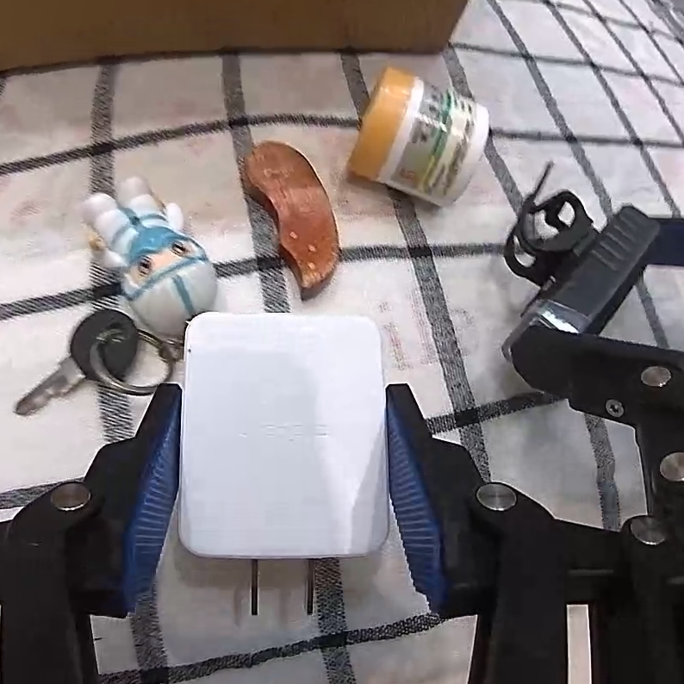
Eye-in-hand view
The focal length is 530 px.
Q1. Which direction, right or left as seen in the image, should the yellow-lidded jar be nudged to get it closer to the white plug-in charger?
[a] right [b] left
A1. b

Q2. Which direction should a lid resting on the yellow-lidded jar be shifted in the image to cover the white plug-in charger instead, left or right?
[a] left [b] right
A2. a

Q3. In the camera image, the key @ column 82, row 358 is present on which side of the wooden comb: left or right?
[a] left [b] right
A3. a

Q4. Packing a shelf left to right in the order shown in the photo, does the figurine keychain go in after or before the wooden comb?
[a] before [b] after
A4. a

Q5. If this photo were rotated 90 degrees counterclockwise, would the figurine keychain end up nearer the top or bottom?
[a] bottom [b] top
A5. a

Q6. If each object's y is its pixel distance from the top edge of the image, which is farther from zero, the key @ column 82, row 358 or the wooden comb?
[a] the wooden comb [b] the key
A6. b

